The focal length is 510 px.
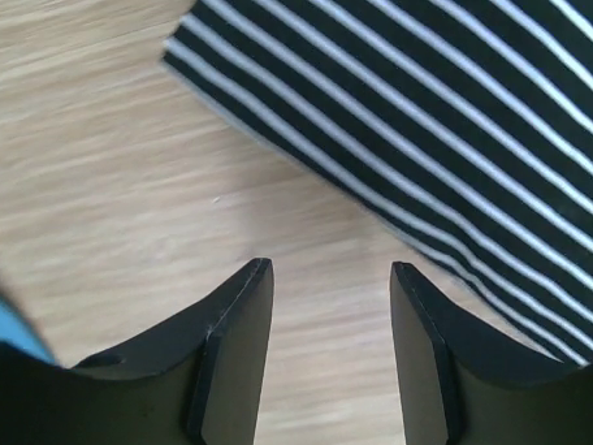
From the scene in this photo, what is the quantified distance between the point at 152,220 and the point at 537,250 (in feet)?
0.468

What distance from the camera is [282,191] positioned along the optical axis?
194 millimetres

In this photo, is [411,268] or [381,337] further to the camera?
[381,337]

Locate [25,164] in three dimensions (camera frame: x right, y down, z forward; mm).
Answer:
(-106, -23, 206)

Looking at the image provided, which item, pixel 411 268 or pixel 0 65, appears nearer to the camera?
pixel 411 268

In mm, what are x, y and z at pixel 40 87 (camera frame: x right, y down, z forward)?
(-96, -51, 197)

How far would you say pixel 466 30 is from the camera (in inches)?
5.77

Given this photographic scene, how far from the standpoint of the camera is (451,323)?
0.307 feet

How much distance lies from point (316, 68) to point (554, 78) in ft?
0.237

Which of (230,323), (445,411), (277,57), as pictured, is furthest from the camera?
(277,57)

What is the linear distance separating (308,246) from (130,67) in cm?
9.3

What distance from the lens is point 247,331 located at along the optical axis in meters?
0.112

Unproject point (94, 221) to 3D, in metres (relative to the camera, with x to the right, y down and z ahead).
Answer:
(-0.080, 0.000, 0.209)

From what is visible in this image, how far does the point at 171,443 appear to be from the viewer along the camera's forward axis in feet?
0.210

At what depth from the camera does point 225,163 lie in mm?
195

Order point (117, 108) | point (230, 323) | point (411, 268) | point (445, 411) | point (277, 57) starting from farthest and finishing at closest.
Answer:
point (117, 108) > point (277, 57) > point (411, 268) > point (230, 323) > point (445, 411)

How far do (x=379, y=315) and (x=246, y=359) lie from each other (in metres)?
0.102

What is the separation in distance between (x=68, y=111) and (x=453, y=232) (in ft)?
0.488

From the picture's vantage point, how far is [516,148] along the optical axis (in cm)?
15.3

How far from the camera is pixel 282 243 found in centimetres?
20.0

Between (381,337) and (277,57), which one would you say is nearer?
(277,57)

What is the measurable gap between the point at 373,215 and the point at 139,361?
0.421 feet

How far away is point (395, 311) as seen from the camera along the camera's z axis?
0.136 meters
